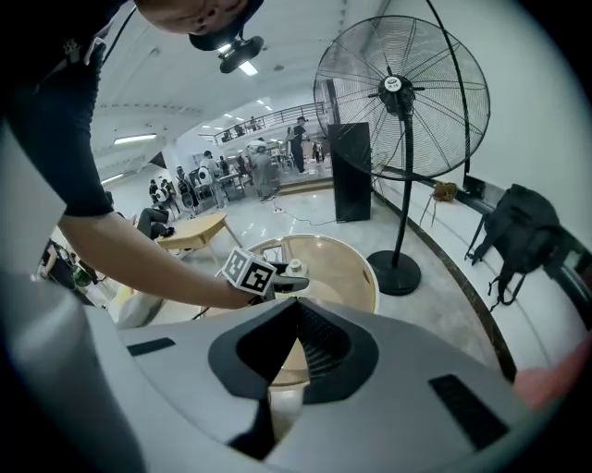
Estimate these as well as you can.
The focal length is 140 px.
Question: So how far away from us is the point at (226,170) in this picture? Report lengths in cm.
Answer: 405.7 centimeters.

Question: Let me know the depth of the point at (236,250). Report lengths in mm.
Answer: 275 millimeters.

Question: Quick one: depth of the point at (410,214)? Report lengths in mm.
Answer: 1288 millimeters.

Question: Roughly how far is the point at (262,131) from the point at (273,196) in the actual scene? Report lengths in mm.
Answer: 2185 millimeters.

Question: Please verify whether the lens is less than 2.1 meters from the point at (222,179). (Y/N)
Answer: N.

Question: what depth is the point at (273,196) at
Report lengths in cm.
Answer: 352.0 centimeters.

